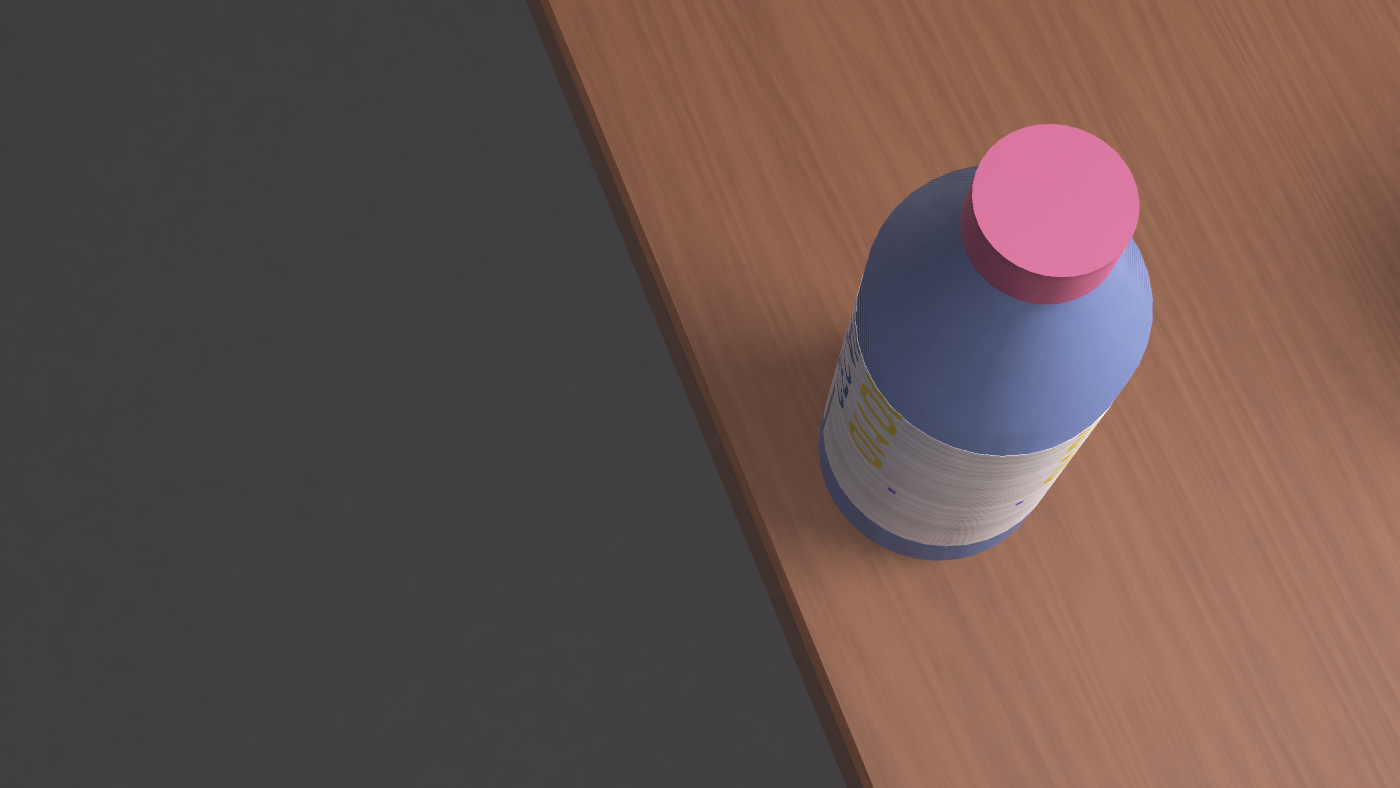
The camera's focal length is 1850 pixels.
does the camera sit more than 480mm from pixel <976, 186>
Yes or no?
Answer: no
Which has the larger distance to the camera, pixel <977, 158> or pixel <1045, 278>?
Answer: pixel <977, 158>
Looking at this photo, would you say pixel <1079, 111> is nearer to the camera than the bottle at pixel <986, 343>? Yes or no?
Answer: no
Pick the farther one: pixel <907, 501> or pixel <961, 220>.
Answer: pixel <907, 501>
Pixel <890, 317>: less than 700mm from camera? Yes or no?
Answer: yes
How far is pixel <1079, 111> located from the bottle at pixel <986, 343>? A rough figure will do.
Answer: 175mm
